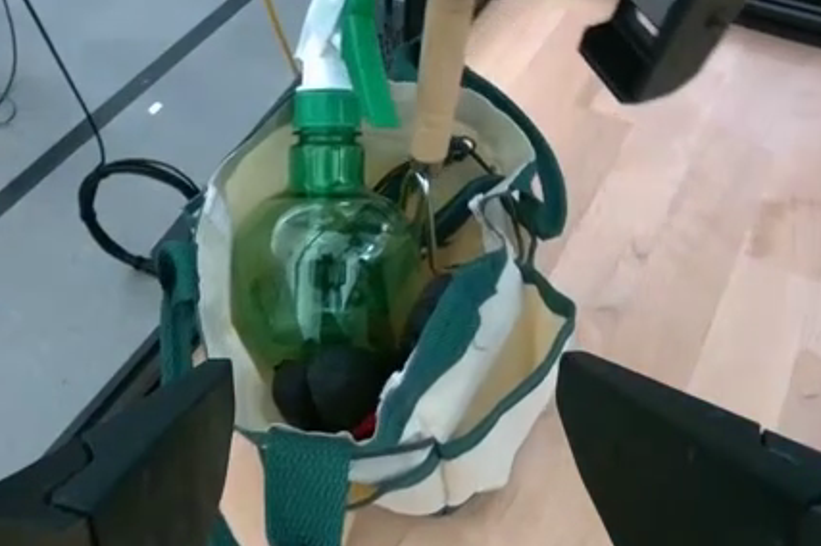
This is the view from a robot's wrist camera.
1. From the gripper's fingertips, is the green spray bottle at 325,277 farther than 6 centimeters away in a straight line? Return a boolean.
true
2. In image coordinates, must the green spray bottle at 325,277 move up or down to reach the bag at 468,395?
down
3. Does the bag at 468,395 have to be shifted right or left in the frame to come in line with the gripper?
left
